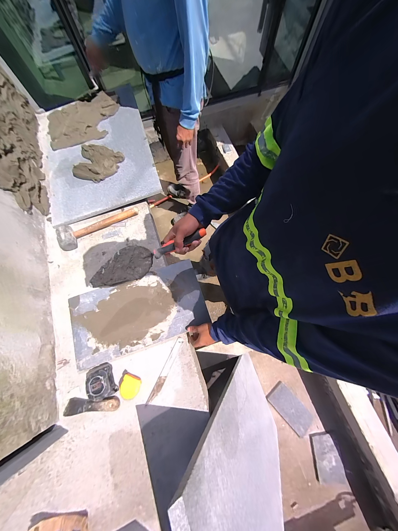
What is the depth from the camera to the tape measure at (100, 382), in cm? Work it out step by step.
Opposite edges: (95, 366), (105, 399)
True size parallel to the image plane: about 11.2 cm
Size in pixels = sqrt((105 - 95)^2 + (399 - 366)^2) = 34 px
Focal length: about 180 px
Depth = focal length * true size / size in pixels = 180 * 11.2 / 34 = 59.3 cm
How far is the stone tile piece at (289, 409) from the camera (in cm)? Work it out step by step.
Opposite edges: (273, 388), (309, 429)
True size parallel to the image plane: about 33.9 cm
Size in pixels = sqrt((309 - 273)^2 + (429 - 388)^2) = 55 px
Depth = focal length * true size / size in pixels = 180 * 33.9 / 55 = 110.9 cm
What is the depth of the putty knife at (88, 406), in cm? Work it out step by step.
Opposite edges: (65, 407), (120, 401)
True size parallel to the image plane: about 17.9 cm
Size in pixels = sqrt((120 - 65)^2 + (407 - 401)^2) = 55 px
Depth = focal length * true size / size in pixels = 180 * 17.9 / 55 = 58.6 cm
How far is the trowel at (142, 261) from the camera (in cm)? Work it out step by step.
Opposite edges: (90, 283), (205, 231)
True size parallel to the image plane: about 33.5 cm
Size in pixels = sqrt((205 - 90)^2 + (283 - 231)^2) = 126 px
Depth = focal length * true size / size in pixels = 180 * 33.5 / 126 = 47.9 cm
